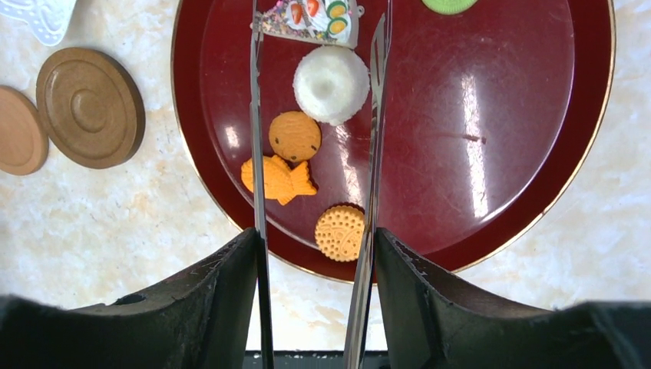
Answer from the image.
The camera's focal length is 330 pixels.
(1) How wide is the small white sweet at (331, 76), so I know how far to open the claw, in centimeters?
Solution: 5.4
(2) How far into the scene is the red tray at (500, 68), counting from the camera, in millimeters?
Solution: 230
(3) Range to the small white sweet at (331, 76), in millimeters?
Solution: 228
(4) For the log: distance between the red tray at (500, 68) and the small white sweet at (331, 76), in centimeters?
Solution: 11.9
